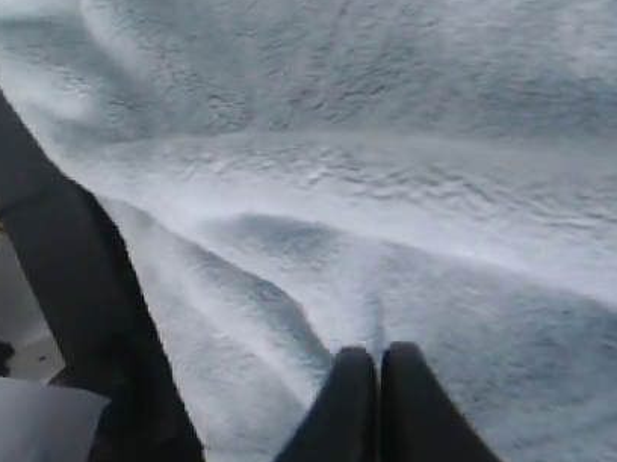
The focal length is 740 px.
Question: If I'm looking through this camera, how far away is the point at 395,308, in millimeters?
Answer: 185

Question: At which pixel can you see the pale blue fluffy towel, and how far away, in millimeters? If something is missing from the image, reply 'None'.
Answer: 499,127, 160 mm

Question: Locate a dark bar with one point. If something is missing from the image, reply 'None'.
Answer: 47,249

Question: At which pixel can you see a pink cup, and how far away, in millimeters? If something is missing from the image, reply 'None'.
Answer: None

